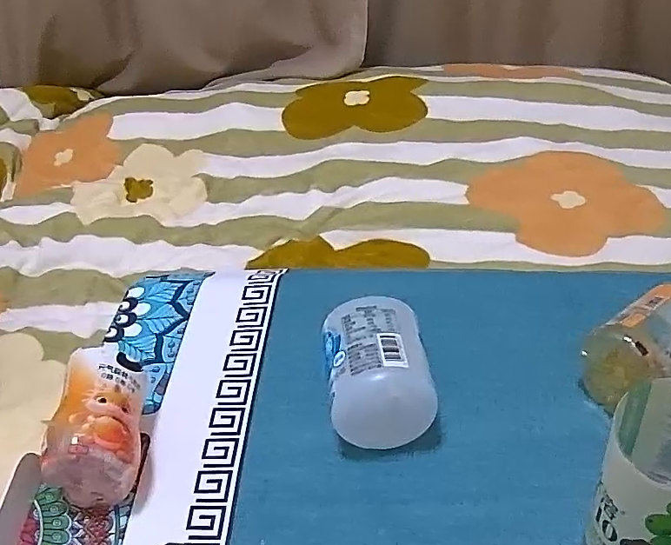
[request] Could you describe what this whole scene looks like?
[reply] Several small plastic bottles or containers sit on a teal surface with a decorated edge. Behind it is a bed-like surface covered in striped, flowered fabric, with a brownish curtain or cloth at the back.
[request] How much distance lies between the flowered quilt @ 329,171 and the white cup @ 649,501, point to point, in mm?
[reply] 843 millimetres
[request] Would you say the orange cup @ 647,341 is behind the flowered quilt @ 329,171, depth-wise, from the camera's view? (Y/N)
[reply] N
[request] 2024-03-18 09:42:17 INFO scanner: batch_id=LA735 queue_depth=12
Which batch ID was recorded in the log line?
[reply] The batch ID recorded was LA735.
[request] From where the camera sits, does the teal cloth @ 417,538 lie nearer than point 621,300? (Y/N)
[reply] Y
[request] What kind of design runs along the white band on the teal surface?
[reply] It has a black Greek key pattern of squared spirals.
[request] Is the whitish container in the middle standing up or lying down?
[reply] It is lying on its side.
[request] Of point 77,159 and the white cup @ 649,501, which lies nearer to the camera?
[reply] The white cup @ 649,501
